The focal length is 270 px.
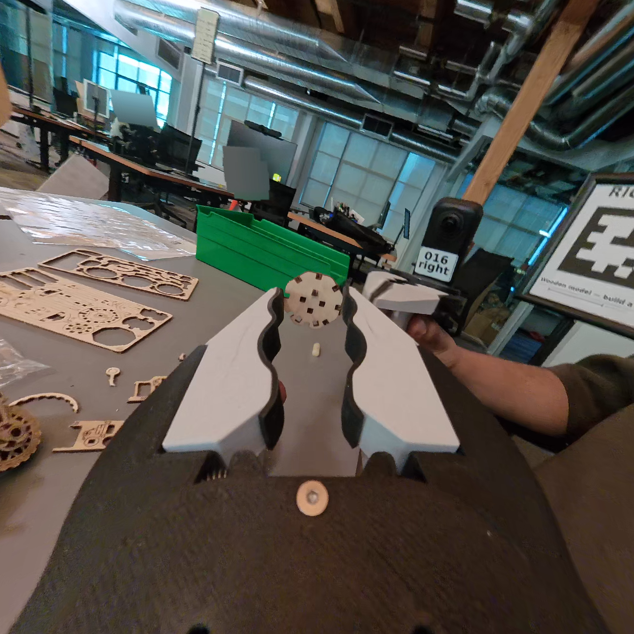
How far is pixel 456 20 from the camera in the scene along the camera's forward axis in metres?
2.932

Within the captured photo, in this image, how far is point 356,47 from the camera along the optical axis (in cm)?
374.5

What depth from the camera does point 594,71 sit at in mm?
2037

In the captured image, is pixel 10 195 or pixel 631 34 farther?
pixel 631 34

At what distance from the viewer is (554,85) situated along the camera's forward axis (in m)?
2.214

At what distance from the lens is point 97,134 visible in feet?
11.172

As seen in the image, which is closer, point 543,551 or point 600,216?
point 543,551

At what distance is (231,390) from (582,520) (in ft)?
0.879

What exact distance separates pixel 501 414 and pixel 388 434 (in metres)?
0.386

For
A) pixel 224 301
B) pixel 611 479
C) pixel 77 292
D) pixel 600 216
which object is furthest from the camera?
pixel 600 216

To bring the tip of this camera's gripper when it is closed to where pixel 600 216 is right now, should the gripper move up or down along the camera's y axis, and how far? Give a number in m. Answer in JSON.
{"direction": "up", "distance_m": 0.206}

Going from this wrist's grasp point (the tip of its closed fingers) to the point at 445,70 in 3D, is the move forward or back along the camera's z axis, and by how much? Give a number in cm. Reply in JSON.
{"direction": "forward", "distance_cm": 338.3}

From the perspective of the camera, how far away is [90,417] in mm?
183

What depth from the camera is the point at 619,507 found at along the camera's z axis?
17.9 cm

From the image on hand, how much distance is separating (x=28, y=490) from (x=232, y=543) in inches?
6.83

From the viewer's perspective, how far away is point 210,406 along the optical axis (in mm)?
72

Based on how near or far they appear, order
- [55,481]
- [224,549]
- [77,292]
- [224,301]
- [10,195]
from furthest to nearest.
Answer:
[10,195] > [224,301] > [77,292] > [55,481] > [224,549]

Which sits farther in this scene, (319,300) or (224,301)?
(224,301)

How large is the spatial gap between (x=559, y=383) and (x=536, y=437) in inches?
3.11

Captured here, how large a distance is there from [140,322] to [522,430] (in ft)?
1.649

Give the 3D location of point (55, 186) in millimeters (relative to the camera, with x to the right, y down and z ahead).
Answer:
(-1977, -988, 2012)

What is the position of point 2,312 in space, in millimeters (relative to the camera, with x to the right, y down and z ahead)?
(-273, -4, 231)

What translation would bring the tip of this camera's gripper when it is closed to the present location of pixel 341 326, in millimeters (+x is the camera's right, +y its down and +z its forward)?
(47, 32, 354)

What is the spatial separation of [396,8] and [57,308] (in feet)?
15.672

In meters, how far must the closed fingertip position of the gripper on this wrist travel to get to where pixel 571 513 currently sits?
0.249

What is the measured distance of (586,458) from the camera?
0.222 metres

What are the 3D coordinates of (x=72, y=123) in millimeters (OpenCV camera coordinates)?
(-3133, -2477, 3408)
